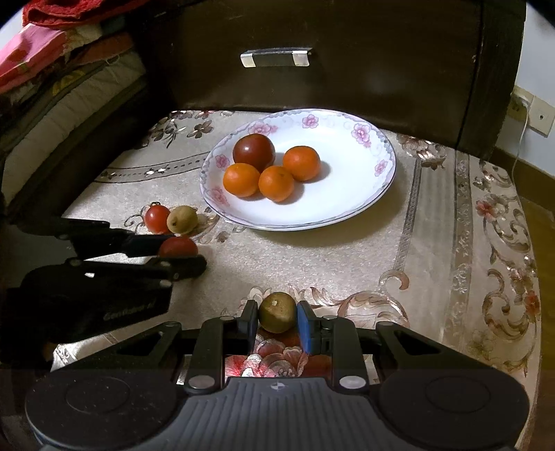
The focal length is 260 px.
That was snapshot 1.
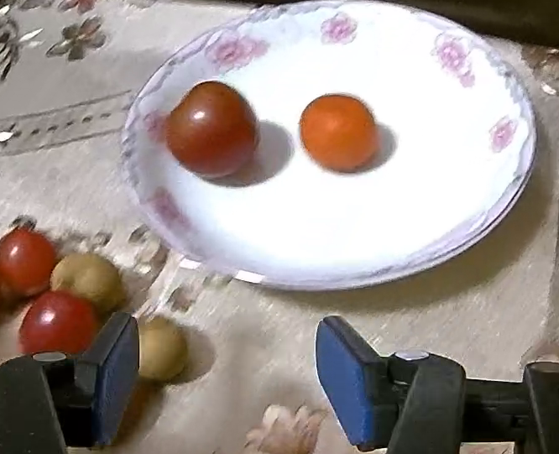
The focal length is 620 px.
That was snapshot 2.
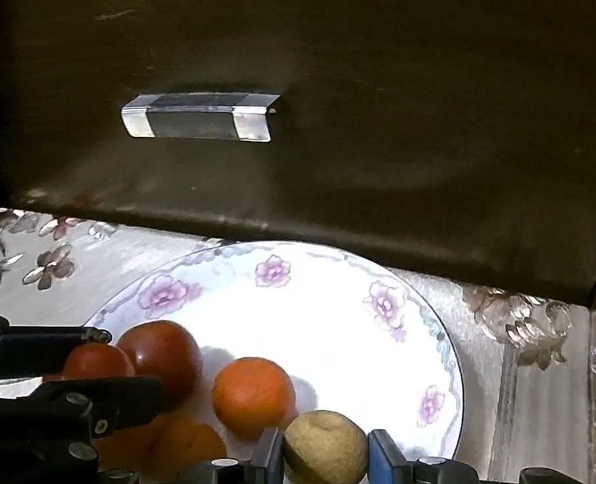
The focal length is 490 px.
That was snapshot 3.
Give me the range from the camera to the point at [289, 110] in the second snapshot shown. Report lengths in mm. Roughly 308 mm.
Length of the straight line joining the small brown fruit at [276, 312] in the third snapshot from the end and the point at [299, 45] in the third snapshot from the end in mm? Roughly 286 mm.
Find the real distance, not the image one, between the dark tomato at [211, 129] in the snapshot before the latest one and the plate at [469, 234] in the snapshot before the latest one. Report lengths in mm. Roughly 117 mm.
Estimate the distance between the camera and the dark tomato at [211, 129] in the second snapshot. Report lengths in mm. Roughly 263 mm.
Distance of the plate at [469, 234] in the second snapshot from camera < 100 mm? Nope.
